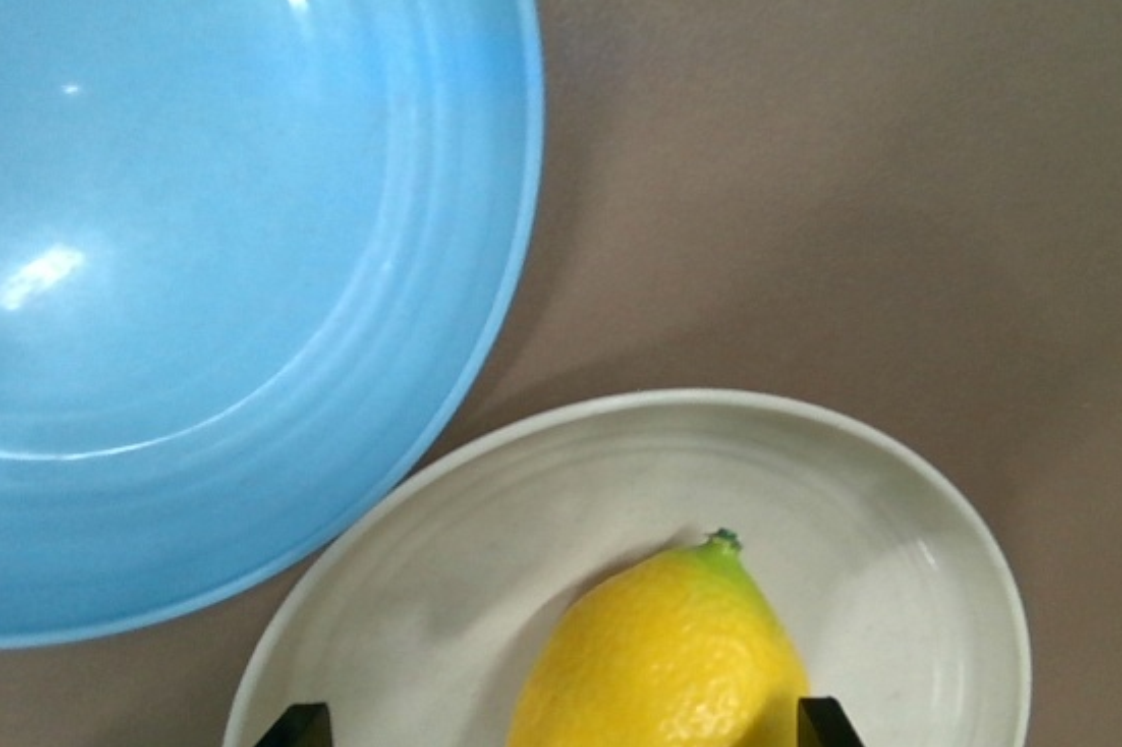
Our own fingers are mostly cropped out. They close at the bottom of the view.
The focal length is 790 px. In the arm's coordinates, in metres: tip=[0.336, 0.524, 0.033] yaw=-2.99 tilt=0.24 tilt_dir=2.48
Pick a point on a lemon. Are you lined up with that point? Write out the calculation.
Lemon: pixel (656, 733)
Spot straight below the gripper: (568, 711)
Error right in the picture ≈ 0.014 m
Error up in the picture ≈ 0.008 m (as if seen from straight overhead; perspective puts the point's pixel below the landing spot)
Picture right, in the arm's axes = (cos(yaw), sin(yaw)) = (cos(-2.99), sin(-2.99)) = (-0.989, -0.151)
Picture up, in the arm's axes = (-sin(yaw), cos(yaw)) = (0.151, -0.989)
Move = error right × picture right + error up × picture up = 0.014 × (-0.989, -0.151) + 0.008 × (0.151, -0.989) = (-0.013, -0.010) m
Target = tip + move = (0.336, 0.524) + (-0.013, -0.010) = (0.323, 0.514) m
Length of the move = √((-0.013)² + (-0.010)²) = 0.016 m
Lined up (within 0.02 m)? 0.016 < 0.02, so yes
